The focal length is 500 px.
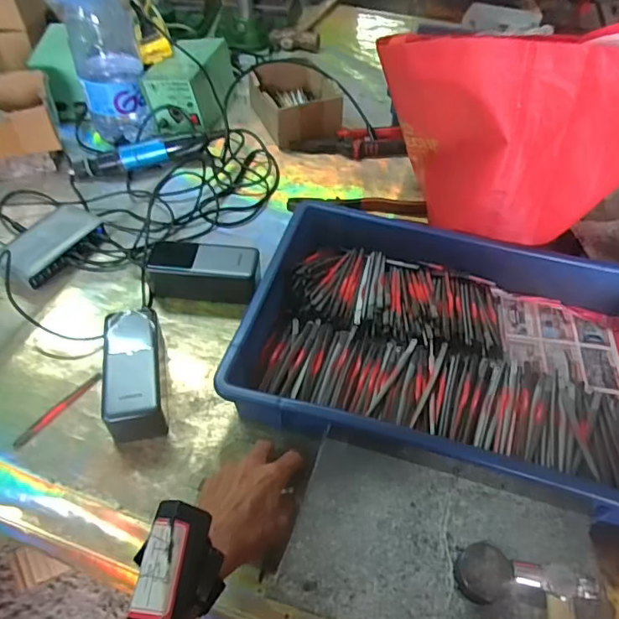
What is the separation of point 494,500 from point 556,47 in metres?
0.44

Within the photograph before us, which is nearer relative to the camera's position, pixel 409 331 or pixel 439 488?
pixel 439 488

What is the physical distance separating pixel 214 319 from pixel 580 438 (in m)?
0.40

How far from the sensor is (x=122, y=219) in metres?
0.69

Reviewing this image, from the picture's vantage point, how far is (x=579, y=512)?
413 millimetres

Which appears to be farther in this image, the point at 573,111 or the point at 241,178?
the point at 241,178

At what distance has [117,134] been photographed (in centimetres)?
81.9

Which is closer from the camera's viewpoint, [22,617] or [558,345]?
[558,345]

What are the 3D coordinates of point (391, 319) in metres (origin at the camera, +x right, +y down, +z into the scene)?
(0.090, 0.011, 0.555)

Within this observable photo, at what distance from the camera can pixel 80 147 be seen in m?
0.80

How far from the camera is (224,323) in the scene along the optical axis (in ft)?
1.95

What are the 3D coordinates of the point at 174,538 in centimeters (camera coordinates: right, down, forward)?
(-8.4, 14.3, 31.3)

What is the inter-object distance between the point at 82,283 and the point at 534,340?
54.3 centimetres

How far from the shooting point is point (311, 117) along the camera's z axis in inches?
30.79

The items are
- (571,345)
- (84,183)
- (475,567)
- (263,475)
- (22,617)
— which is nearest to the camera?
(475,567)

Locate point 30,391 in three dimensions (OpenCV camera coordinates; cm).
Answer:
(-28.8, 8.4, 51.9)

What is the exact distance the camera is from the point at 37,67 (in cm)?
78.5

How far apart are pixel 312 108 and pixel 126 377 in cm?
51.0

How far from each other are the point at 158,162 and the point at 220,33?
17.83 inches

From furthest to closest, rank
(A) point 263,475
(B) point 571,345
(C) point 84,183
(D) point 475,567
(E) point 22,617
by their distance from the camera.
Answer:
(E) point 22,617
(C) point 84,183
(B) point 571,345
(A) point 263,475
(D) point 475,567

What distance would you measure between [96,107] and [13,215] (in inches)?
8.33

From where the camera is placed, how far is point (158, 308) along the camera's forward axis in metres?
0.61

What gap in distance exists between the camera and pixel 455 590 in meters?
0.38
